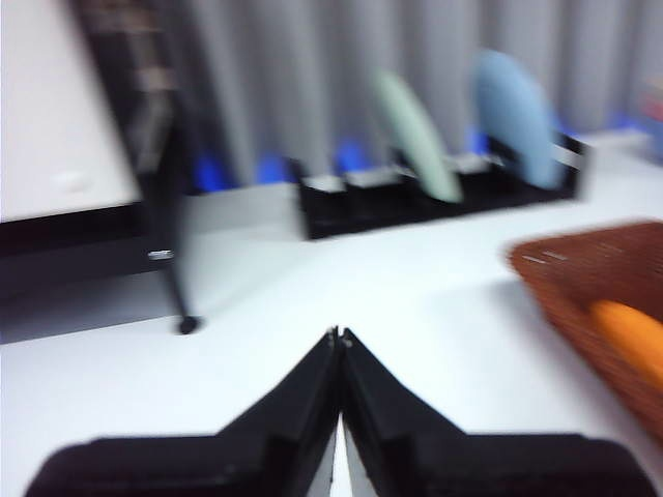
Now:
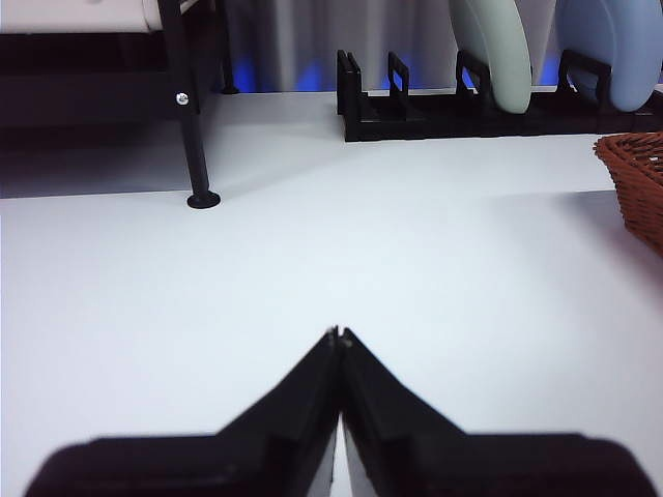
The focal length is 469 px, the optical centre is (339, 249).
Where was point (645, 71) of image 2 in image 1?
[551, 157]
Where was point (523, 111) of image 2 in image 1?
[452, 199]
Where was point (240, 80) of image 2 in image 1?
[206, 177]
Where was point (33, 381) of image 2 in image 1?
out of view
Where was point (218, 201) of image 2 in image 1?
[203, 323]
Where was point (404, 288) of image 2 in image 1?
hidden
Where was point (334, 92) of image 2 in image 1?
[291, 186]
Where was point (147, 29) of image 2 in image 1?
[125, 204]
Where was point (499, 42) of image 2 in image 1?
[425, 152]
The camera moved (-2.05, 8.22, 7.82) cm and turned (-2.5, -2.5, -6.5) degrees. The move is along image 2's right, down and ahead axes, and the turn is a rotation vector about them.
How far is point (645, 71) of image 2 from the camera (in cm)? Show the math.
Match in image 1: (551, 157)
Lens distortion: small
Corrected for the turn = (551, 157) rotated by (2.5, 2.5, 6.5) degrees = (589, 160)
Shift in y = 160 − 71 = 89 px
Pixels from centre = 160 − 249 = -89 px
Depth = (focal length × move down − pixels from centre × move ahead) ÷ shift = (469 × 8.22 − (-89) × 7.82) ÷ 89 = (3855.18 − (-695.98)) ÷ 89 = 4551.16 ÷ 89 = 51.1 cm
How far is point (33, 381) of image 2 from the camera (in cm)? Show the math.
Match in image 1: out of view, so can't triangulate
Depth by eye ≈ 24.8 cm
